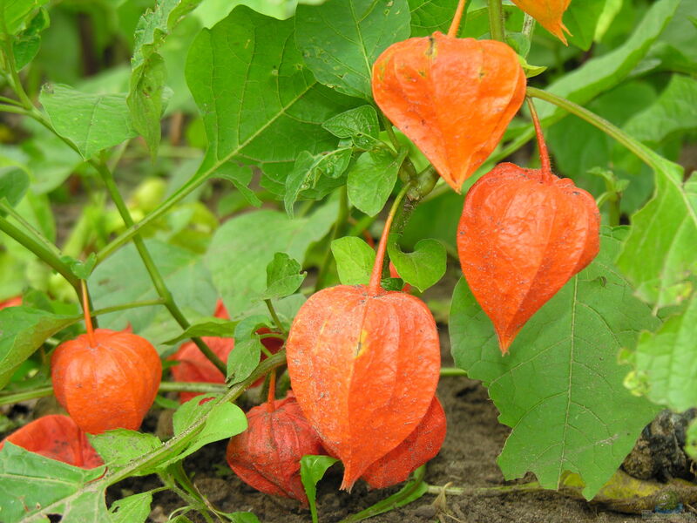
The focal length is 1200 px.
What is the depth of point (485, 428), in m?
0.481
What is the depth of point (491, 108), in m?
0.333
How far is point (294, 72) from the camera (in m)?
0.428
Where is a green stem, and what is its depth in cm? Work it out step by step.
Pixel: (152, 267)
Edge pixels: (93, 160), (224, 375)
Apparent size = sqrt((224 - 93)^2 + (375 - 160)^2) = 252 px
True size ≈ 9.6 cm
Depth = focal length * true size / apparent size = 1200 * 9.6 / 252 = 45.7 cm
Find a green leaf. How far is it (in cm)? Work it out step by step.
Pixel: (562, 376)
Edge pixels: (557, 485), (606, 229)
Apparent size = sqrt((606 - 557)^2 + (485 - 229)^2) = 261 px
True size ≈ 8.7 cm
Depth = focal length * true size / apparent size = 1200 * 8.7 / 261 = 40.0 cm
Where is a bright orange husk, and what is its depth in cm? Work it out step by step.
Pixel: (364, 368)
Edge pixels: (348, 488), (390, 213)
Apparent size = sqrt((390 - 348)^2 + (488 - 213)^2) = 278 px
True size ≈ 8.1 cm
Depth = focal length * true size / apparent size = 1200 * 8.1 / 278 = 35.0 cm
